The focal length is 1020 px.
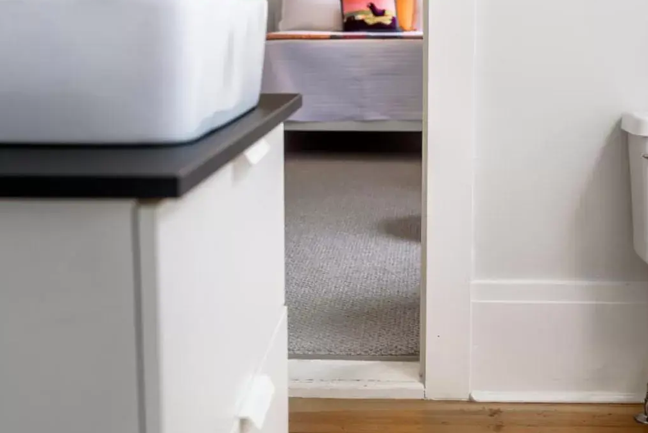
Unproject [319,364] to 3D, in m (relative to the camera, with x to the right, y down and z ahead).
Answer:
(-0.01, 0.38, 2.62)

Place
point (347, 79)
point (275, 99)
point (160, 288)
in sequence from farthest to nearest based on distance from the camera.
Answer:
1. point (347, 79)
2. point (275, 99)
3. point (160, 288)

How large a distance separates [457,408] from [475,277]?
32cm

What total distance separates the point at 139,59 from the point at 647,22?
1665mm

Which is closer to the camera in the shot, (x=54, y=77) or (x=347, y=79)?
(x=54, y=77)

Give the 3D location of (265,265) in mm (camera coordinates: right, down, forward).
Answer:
(-89, 75, 1581)

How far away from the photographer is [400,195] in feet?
16.0

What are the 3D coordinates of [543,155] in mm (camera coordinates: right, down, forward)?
(530, -147, 2440)

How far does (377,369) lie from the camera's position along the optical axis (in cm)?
258

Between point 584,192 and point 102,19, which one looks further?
point 584,192

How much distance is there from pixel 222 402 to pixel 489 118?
4.55ft

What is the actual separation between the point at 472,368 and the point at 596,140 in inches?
24.8

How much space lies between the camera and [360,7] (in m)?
7.12

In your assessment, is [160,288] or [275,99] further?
[275,99]

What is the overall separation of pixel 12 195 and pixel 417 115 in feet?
17.1

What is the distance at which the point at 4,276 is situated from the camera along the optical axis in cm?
93

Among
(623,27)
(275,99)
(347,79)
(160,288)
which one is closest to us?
(160,288)

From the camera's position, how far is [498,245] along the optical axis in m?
2.49

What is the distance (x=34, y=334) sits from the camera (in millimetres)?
941

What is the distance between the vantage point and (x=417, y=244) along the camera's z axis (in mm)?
3842

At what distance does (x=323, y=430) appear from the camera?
232cm

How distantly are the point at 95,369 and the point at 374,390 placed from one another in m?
1.63

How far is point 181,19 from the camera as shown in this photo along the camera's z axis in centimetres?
103
